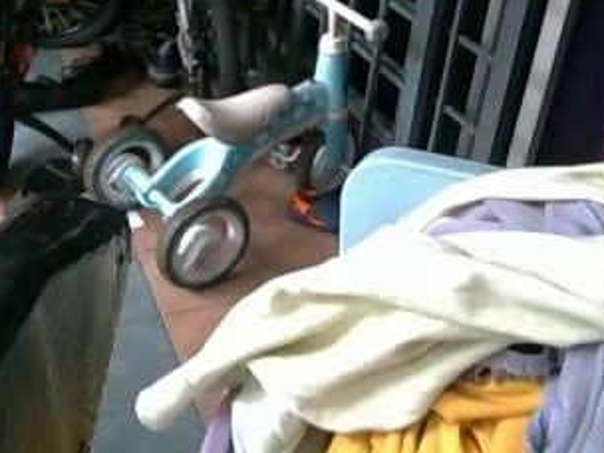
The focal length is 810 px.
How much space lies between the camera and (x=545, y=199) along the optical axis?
0.378 m

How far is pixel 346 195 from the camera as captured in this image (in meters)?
0.611

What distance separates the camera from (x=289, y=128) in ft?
4.972

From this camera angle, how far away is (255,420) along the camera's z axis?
383 millimetres

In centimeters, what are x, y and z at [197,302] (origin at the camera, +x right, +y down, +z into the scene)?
(-17.4, 12.5, 138.3)

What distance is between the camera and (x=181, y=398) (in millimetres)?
413

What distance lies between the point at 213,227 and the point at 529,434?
111.6 cm

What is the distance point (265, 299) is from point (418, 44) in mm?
1148

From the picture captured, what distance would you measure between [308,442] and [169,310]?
1.013 m

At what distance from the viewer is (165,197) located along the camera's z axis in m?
1.474

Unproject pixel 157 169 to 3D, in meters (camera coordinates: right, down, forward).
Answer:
(-0.273, -0.111, 1.553)

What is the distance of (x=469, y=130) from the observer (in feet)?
4.624

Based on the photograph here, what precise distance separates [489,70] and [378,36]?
0.650ft

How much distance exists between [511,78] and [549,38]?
0.136 meters

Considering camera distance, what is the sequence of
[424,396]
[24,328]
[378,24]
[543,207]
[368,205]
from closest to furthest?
[24,328], [424,396], [543,207], [368,205], [378,24]

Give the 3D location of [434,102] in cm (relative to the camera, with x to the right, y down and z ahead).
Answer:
(24.5, -23.2, 148.5)

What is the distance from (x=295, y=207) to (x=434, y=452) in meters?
1.287

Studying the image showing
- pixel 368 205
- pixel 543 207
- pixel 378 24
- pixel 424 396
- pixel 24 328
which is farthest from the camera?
pixel 378 24

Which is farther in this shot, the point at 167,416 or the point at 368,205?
the point at 368,205

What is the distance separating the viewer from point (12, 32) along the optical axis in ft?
5.242

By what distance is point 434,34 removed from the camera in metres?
1.411

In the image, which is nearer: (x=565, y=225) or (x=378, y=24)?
(x=565, y=225)
